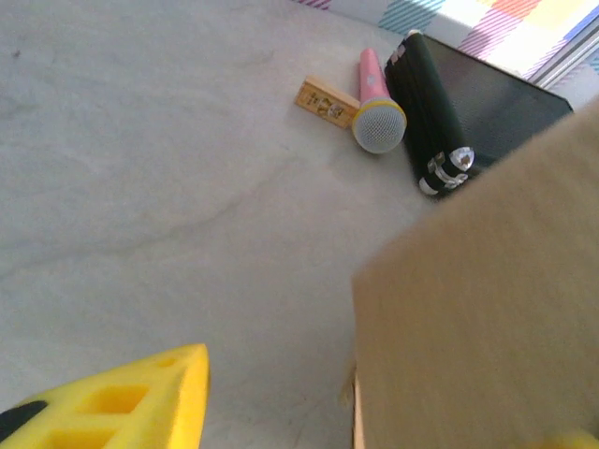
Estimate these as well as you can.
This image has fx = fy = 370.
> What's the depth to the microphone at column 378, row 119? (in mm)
352
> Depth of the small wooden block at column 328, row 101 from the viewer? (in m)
0.360
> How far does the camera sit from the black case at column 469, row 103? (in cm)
38.7
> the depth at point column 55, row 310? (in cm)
19.5
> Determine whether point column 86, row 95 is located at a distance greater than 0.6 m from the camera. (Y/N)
N
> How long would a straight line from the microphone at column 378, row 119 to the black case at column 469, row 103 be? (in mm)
114
